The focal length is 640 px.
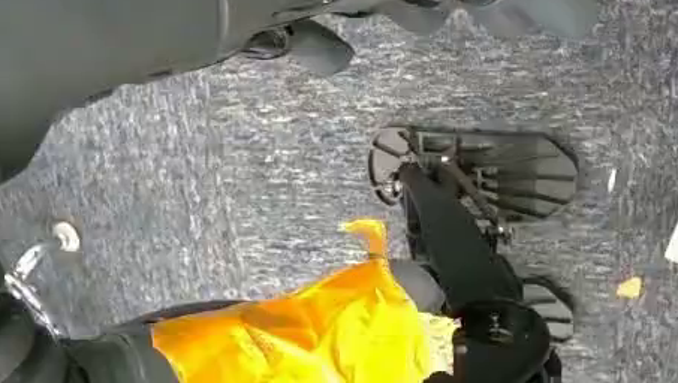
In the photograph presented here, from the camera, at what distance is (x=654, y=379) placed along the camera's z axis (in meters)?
0.69

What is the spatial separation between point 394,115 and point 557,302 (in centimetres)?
28.6

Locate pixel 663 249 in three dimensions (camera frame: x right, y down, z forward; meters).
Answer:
(0.348, 0.062, 0.643)

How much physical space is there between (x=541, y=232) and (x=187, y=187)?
0.47 meters

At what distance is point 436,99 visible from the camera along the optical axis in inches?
27.83

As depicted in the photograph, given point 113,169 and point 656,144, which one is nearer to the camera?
point 656,144

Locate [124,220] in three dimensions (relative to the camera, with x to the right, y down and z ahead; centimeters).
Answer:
(-30.0, 4.2, 97.3)

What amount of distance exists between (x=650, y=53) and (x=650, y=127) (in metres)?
0.07

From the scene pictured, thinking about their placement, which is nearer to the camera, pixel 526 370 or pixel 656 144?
pixel 526 370

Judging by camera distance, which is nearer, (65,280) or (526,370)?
(526,370)

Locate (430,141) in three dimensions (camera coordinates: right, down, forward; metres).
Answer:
(0.104, -0.056, 0.713)

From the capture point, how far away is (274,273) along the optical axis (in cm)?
88.8

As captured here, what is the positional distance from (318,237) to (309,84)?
0.20m

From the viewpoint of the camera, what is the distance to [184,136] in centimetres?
87.7

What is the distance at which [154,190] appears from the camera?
93.0 centimetres

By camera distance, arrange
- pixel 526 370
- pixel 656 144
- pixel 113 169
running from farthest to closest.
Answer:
1. pixel 113 169
2. pixel 656 144
3. pixel 526 370

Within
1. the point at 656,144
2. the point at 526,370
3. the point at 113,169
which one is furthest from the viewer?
the point at 113,169

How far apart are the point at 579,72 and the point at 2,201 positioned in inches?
34.78

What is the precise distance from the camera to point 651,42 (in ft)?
1.93

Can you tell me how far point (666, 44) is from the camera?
0.58 meters

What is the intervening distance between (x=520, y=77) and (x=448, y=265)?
0.32m

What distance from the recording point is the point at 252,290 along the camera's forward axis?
91.6cm

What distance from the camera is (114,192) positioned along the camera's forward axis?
96.1cm
